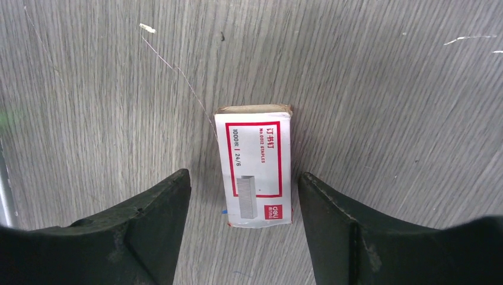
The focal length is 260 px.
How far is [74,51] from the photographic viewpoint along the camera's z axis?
0.14 m

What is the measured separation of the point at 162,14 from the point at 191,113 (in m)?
0.05

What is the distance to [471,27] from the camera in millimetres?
112

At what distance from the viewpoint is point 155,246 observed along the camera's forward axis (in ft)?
0.30

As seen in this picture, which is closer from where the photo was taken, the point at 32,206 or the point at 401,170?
the point at 401,170

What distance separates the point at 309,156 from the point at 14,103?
17.9 cm

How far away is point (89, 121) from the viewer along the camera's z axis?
15.2cm

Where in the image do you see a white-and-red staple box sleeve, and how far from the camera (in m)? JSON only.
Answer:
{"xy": [255, 154], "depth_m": 0.129}

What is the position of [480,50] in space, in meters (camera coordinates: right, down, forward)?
(0.105, -0.043, 0.115)

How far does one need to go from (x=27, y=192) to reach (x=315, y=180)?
0.20m

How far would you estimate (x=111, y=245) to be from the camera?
0.06 metres

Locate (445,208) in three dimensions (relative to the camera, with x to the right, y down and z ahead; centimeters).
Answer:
(11.4, 3.7, 14.8)

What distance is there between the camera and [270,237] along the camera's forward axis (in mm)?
171

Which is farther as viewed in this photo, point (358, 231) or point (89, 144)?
point (89, 144)

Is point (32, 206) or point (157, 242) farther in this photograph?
point (32, 206)

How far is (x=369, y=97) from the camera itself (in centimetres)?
12.8

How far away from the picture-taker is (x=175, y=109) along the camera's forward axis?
14.3cm

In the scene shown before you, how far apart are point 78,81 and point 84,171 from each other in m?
0.06
